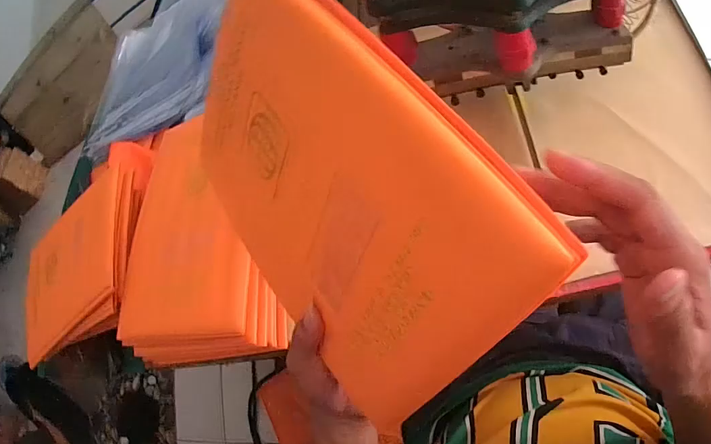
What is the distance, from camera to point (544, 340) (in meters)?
0.452

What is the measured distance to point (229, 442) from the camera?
4.538 feet

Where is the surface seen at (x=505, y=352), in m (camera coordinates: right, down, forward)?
(0.183, 0.164, 0.475)

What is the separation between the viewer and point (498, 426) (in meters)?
0.327

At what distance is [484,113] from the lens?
1.525 feet

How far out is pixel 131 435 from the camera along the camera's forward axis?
1570mm

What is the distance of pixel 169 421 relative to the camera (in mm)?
1550

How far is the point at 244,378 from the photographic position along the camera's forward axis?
1.426 meters

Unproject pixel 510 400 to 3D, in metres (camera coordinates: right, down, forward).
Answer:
(0.143, 0.174, 0.353)

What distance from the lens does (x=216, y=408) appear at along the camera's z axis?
4.817 feet

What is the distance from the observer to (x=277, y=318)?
443 mm

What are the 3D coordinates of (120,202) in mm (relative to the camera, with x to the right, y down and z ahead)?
(-386, -36, 596)
